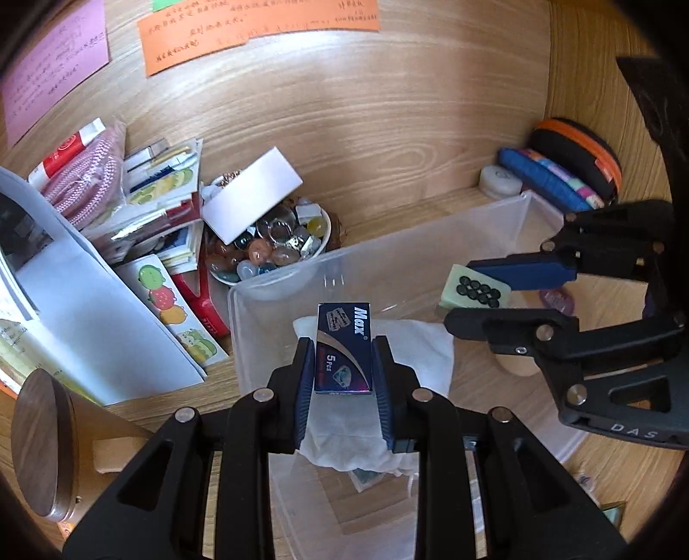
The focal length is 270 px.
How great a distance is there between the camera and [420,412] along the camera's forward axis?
0.233ft

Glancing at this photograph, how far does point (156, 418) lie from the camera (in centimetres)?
15.8

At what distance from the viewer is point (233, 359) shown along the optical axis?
19.5 centimetres

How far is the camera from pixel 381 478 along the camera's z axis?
0.12m

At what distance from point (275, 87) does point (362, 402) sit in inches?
9.55

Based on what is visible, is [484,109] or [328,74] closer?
[328,74]

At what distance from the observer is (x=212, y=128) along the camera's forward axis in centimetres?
18.0

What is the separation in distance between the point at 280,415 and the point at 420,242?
0.461ft

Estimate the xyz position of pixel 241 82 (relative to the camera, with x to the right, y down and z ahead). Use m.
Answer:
(-0.086, -0.164, 0.163)

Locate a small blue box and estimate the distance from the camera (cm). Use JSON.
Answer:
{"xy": [343, 349], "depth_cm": 12.1}

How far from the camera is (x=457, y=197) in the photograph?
324mm

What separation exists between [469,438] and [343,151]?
256 mm

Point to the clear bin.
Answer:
[388,254]

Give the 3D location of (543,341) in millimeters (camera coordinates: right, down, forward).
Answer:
(73, 23, 75)

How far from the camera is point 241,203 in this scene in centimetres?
16.8

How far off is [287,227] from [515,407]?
219 mm

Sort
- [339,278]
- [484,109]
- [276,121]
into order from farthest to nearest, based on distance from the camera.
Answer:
[484,109], [276,121], [339,278]

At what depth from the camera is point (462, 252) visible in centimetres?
20.2

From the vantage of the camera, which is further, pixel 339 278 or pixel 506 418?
pixel 339 278
